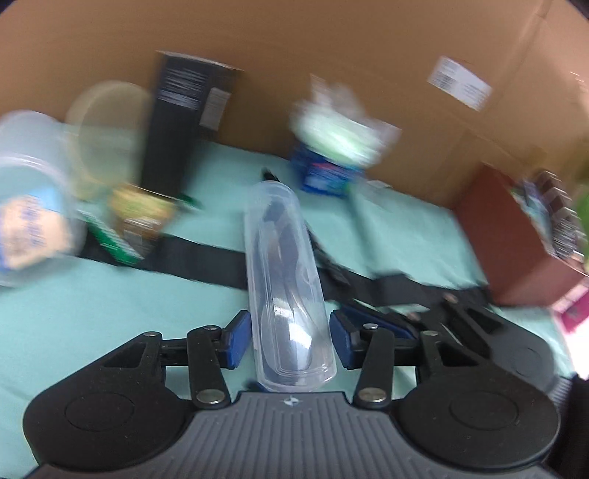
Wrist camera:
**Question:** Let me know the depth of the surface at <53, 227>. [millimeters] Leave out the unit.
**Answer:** 131

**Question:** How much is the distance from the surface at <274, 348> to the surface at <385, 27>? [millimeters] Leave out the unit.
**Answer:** 297

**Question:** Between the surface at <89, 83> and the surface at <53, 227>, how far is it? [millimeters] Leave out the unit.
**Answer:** 206

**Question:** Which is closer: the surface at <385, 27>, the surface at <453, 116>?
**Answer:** surface at <385, 27>

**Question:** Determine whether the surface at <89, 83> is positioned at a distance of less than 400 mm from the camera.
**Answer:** yes

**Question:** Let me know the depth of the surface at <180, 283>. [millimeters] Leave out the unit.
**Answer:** 165

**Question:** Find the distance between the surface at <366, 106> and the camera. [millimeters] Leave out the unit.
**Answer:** 263

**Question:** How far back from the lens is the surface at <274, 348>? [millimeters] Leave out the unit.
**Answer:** 130

